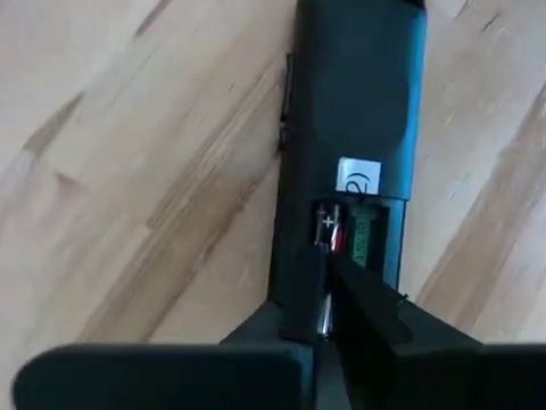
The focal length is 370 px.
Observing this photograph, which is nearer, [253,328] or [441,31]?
[253,328]

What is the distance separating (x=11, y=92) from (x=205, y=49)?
0.038 meters

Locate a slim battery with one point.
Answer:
[324,324]

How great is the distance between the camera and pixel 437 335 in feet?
0.194

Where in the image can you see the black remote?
(354,136)

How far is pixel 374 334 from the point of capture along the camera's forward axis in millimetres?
64

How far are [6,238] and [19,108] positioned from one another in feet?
0.085

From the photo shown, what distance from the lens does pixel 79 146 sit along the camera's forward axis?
7.7cm

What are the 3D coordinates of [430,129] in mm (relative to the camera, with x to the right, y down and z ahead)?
(38, -18, 87)

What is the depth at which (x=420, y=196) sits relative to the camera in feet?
0.293

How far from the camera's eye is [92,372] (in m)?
0.036

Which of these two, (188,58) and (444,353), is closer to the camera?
(444,353)

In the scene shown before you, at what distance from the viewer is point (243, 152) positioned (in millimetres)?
82

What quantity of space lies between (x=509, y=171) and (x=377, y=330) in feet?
0.199

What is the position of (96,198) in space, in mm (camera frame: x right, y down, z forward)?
(-37, -1, 78)

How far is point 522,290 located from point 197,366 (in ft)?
0.322

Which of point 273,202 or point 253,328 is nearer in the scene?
point 253,328

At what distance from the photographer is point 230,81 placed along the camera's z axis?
7.9 centimetres

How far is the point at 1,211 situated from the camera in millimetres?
76
